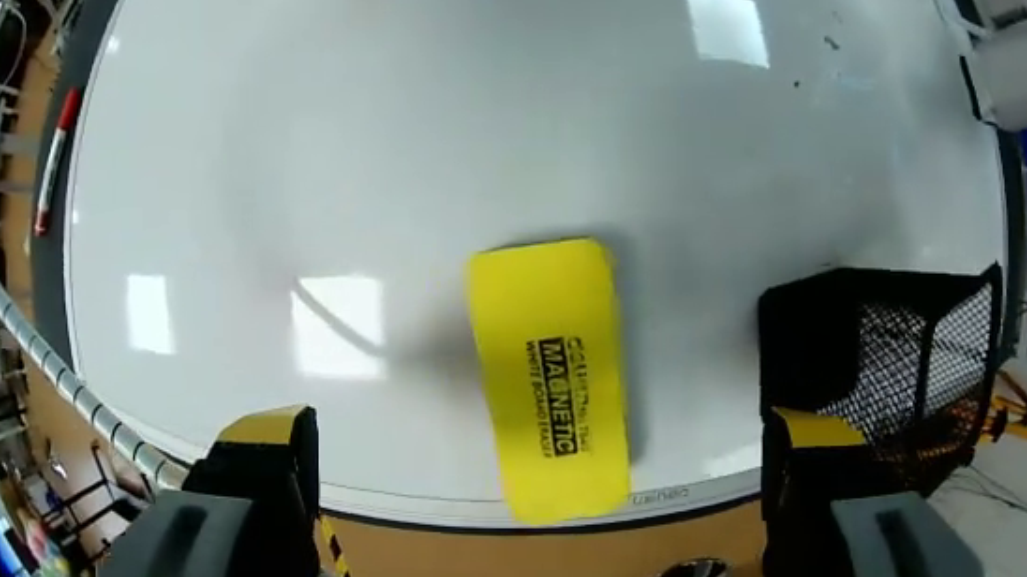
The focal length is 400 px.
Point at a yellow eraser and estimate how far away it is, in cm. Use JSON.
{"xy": [540, 300], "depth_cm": 13.1}
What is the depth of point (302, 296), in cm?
15.1
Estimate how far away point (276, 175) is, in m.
0.151
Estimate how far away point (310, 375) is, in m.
0.150
